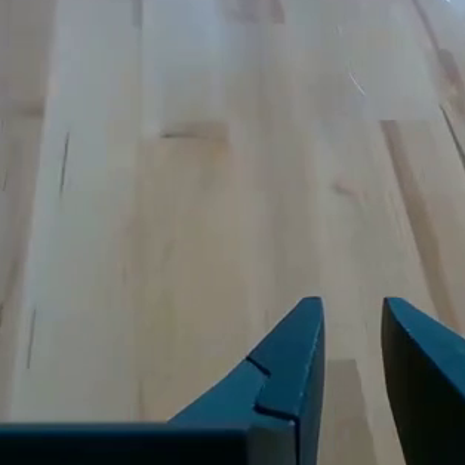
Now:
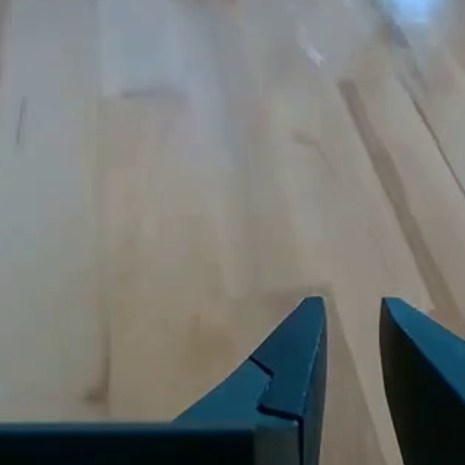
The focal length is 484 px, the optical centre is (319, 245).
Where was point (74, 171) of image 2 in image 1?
[115, 219]
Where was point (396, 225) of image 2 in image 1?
[426, 290]
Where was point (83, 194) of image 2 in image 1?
[123, 246]
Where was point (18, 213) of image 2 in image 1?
[61, 265]
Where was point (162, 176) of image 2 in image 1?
[199, 228]
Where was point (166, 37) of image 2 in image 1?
[210, 64]
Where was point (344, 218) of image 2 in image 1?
[375, 280]
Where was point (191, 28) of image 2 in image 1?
[235, 53]
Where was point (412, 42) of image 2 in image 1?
[461, 72]
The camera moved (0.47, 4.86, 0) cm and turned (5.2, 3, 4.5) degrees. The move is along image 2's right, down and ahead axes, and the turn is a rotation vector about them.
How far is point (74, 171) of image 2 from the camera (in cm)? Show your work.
In image 1: (115, 219)
Lens distortion: small
With the camera's turn undone = (115, 219) rotated by (-5.2, -3, -4.5) degrees = (85, 280)
Shift in y = 280 - 171 = 109 px
Pixels from centre = 280 - 245 = 35 px
Depth = (focal length · move down - pixels from centre · move ahead) / shift = (484 · 4.86 - 35 · 0) / 109 = (2352.24 - 0) / 109 = 2352.24 / 109 = 21.6 cm
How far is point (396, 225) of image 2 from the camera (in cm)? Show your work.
In image 1: (426, 290)
Lens distortion: small
With the camera's turn undone = (426, 290) rotated by (-5.2, -3, -4.5) degrees = (406, 326)
Shift in y = 326 - 225 = 101 px
Pixels from centre = 326 - 245 = 81 px
Depth = (focal length · move down - pixels from centre · move ahead) / shift = (484 · 4.86 - 81 · 0) / 101 = (2352.24 - 0) / 101 = 2352.24 / 101 = 23.3 cm
